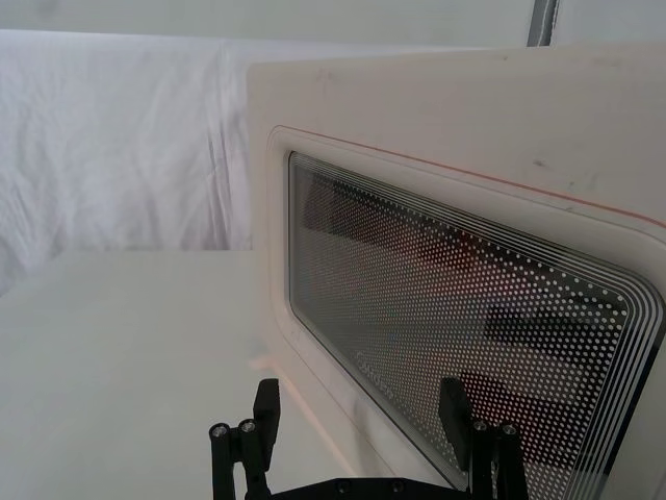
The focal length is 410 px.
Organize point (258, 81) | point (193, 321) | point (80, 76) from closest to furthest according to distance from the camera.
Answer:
point (258, 81) → point (193, 321) → point (80, 76)

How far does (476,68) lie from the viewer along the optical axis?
135 millimetres

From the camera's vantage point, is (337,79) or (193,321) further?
(193,321)

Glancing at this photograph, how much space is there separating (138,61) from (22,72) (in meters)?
0.167

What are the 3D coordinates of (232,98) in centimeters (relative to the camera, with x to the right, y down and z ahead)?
(-15.5, -23.0, 62.0)

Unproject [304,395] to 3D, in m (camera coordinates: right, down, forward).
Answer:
(-0.025, 0.116, 0.332)

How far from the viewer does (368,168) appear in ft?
0.643

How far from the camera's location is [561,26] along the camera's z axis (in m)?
0.830

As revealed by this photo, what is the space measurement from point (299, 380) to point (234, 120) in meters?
0.443

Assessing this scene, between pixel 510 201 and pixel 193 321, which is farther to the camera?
pixel 193 321

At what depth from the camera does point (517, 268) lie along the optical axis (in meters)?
0.147

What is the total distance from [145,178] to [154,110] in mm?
107

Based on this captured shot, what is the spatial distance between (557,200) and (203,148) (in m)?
0.608

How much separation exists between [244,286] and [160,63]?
35.6cm

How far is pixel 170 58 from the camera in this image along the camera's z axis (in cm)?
59.5

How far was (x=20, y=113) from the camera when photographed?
60.8cm

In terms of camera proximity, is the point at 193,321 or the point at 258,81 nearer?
the point at 258,81

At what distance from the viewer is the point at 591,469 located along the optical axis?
0.133 meters

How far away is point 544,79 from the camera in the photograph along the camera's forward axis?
0.118 metres

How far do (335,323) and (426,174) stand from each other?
134 millimetres

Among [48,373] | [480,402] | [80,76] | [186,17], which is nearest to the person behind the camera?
[480,402]

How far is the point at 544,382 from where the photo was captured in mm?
143

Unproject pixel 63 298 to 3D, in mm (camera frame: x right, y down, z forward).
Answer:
(-325, 57, 489)
